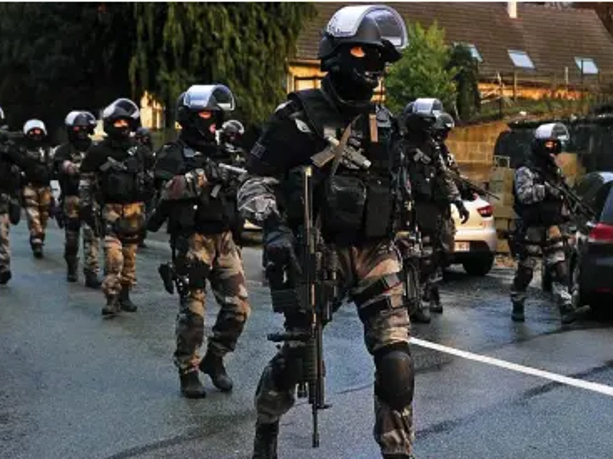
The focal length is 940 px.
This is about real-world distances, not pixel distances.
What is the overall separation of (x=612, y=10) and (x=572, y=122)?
34499 millimetres

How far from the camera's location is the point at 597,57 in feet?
136

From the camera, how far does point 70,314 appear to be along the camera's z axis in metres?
8.86

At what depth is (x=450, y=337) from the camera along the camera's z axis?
26.3ft

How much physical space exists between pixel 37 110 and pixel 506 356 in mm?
29216

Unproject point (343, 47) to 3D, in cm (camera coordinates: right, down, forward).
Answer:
(16, -78, 402)

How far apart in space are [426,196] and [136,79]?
18.5 m

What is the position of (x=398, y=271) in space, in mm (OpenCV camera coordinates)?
(401, 183, 4144)

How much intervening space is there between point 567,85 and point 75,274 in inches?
699

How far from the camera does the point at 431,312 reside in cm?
939

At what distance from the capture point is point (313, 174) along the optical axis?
4.03 metres

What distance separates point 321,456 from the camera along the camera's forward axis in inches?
181

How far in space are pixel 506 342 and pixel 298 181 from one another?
430 cm

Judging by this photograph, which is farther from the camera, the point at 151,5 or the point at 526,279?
the point at 151,5

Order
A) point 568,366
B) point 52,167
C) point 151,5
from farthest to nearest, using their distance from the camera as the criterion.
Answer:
1. point 151,5
2. point 52,167
3. point 568,366

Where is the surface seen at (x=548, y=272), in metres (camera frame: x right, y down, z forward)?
(2.35, 0.42, 9.24)

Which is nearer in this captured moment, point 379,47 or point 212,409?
point 379,47

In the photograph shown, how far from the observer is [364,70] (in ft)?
13.2

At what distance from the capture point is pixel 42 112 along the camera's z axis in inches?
1308

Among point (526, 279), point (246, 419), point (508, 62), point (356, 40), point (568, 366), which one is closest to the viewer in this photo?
point (356, 40)

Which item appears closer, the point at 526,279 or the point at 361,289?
the point at 361,289

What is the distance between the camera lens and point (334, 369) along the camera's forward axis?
661 centimetres

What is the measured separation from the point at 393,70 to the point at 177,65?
6.24 meters
